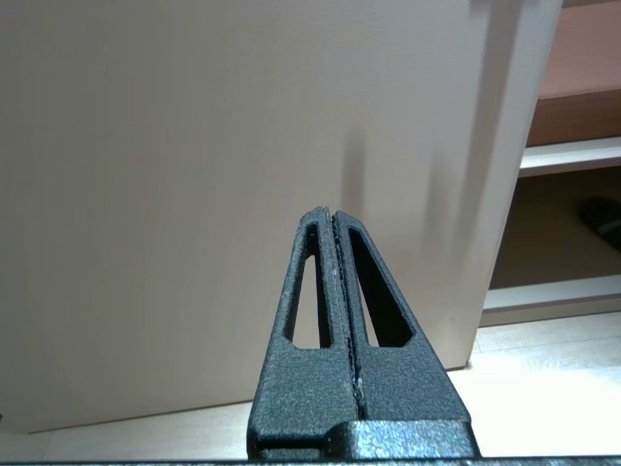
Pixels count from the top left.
100 cm: is pixel (217, 246) farther than that from the camera? (yes/no)
=> no
camera to pixel (510, 116) distance pls
(Unit: cm) Digits only.
=> 52.5
is pixel (574, 354) closer than 62 cm to the camera
(yes/no)
=> no
How far away does pixel (235, 389) sit from the point where this was shot? (Unit: cm) Digits only.
=> 82.0
Please report the distance between the lens and pixel (352, 66). (Unit: cm) Digits only.
=> 46.2
Tell me the distance from the viewpoint to pixel (438, 65). (Unit: cm) Digits only.
=> 47.2
Please compute the straight-line distance between pixel (59, 99) and pixel (438, 65). (Unit: cm) Digits only.
=> 41.8
